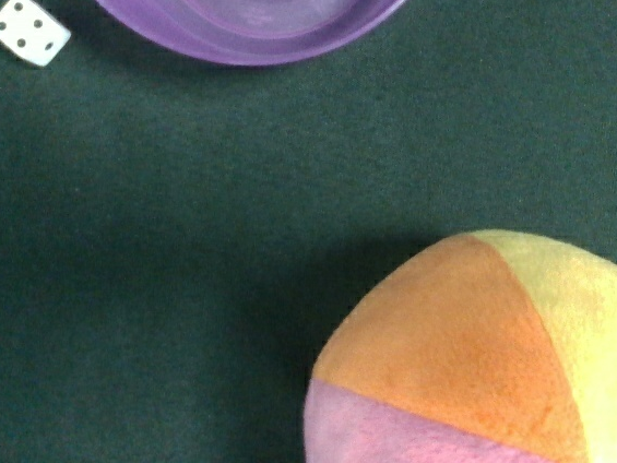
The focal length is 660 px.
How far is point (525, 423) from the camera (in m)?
0.13
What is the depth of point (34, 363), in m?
0.23
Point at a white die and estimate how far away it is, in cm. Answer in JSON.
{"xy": [31, 30], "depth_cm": 22.0}
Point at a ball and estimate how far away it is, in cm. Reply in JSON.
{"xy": [505, 365], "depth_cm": 13.8}
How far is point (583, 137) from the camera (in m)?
0.23
